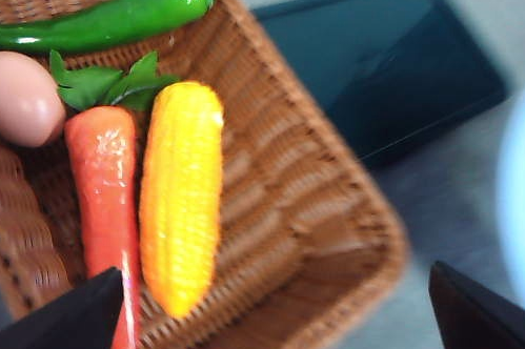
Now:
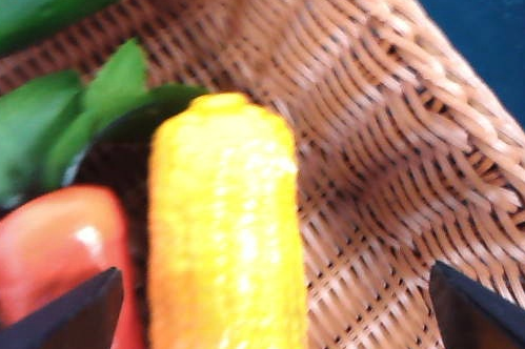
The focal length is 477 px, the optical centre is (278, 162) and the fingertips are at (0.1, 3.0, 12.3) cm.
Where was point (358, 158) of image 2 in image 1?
[250, 135]
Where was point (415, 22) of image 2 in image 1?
[280, 67]
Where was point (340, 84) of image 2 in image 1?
[245, 97]
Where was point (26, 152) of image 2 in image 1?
[93, 91]
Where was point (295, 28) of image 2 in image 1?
[226, 70]
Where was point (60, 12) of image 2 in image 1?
[115, 38]
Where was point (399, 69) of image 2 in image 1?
[272, 87]
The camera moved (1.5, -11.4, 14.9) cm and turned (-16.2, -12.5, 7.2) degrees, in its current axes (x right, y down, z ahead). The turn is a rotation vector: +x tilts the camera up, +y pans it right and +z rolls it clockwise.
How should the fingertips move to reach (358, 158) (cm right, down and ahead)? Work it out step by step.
In image 1: (250, 135)
Lens distortion: small
With the camera's turn undone = (250, 135) rotated by (16.2, 12.5, -7.2) degrees = (344, -10)
Parallax in y = -10 - 158 = -168 px
Pixels from centre = -10 - 162 = -172 px
Depth = (focal length × move down - pixels from centre × move ahead) / parallax = (477 × (-11.4) - (-172) × 14.9) / (-168) = (-5437.8 - (-2562.8)) / (-168) = -2875 / (-168) = 17.1 cm
Right of the camera = (x - centre x) × depth / focal length = (358 - 278) × 17.1 / 477 = 2.9 cm
Down from the camera = (y - centre y) × depth / focal length = (158 - 162) × 17.1 / 477 = -0.1 cm
Offset = (right, down, depth) - fingertips = (2.9, -0.1, 17.1) - (0.1, 3.0, 12.3) = (2.8, -3.1, 4.8) cm
Between the fingers? no
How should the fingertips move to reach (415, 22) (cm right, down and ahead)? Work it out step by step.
In image 1: (280, 67)
Lens distortion: small
With the camera's turn undone = (280, 67) rotated by (16.2, 12.5, -7.2) degrees = (369, -97)
Parallax in y = -97 - 22 = -119 px
Pixels from centre = -97 - 162 = -259 px
Depth = (focal length × move down - pixels from centre × move ahead) / parallax = (477 × (-11.4) - (-259) × 14.9) / (-119) = (-5437.8 - (-3859.1)) / (-119) = -1578.7 / (-119) = 13.3 cm
Right of the camera = (x - centre x) × depth / focal length = (415 - 278) × 13.3 / 477 = 3.8 cm
Down from the camera = (y - centre y) × depth / focal length = (22 - 162) × 13.3 / 477 = -3.9 cm
Offset = (right, down, depth) - fingertips = (3.8, -3.9, 13.3) - (0.1, 3.0, 12.3) = (3.7, -6.9, 1.0) cm
Between the fingers? no
